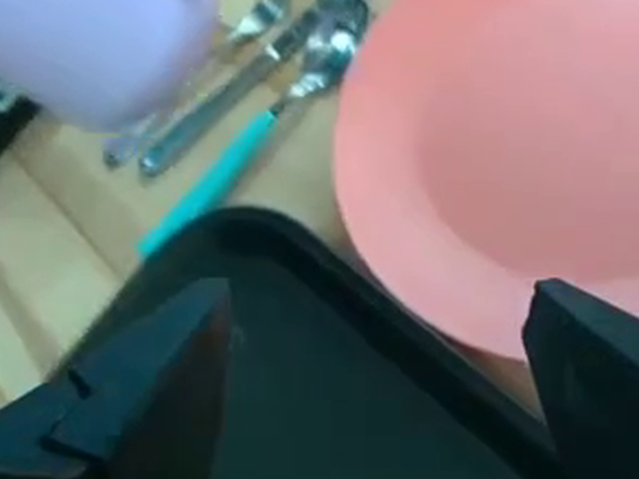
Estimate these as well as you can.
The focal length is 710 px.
viewer distance to the pink plate located at (x=637, y=114) (inches) = 12.4
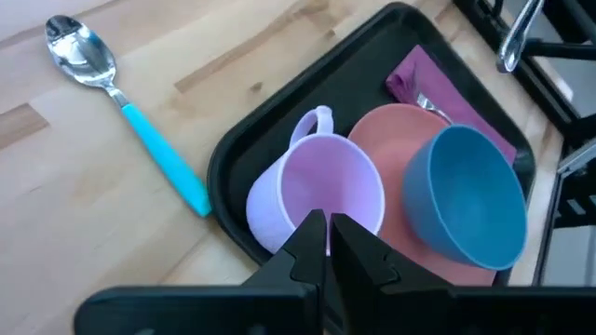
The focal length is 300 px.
viewer distance to the point at (x=53, y=104) (inches) = 9.2
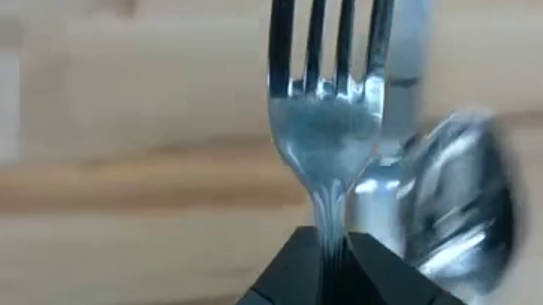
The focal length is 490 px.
viewer distance to the knife located at (x=406, y=41) (inches) = 6.7
